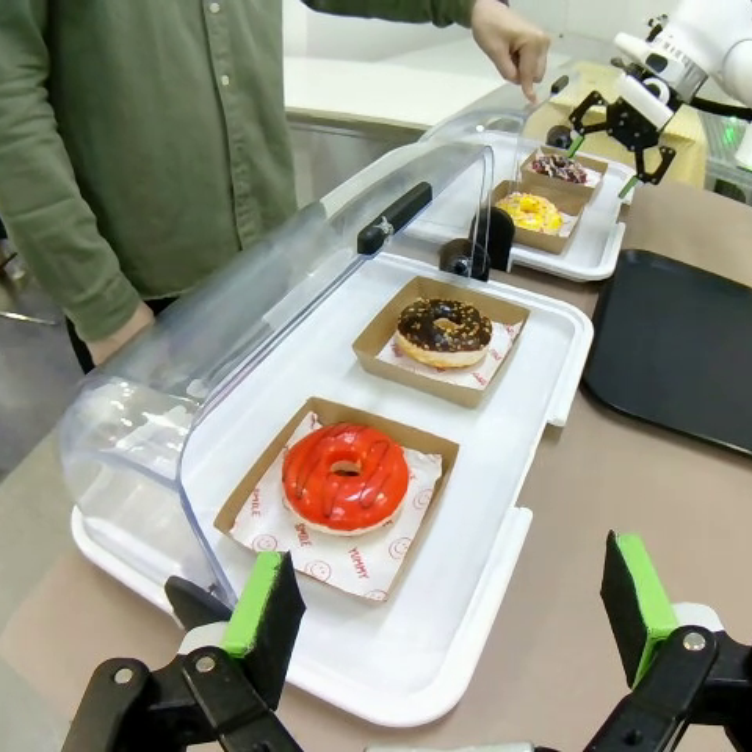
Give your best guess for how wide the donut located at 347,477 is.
Edge to edge, the donut located at 347,477 spans 0.090 m.
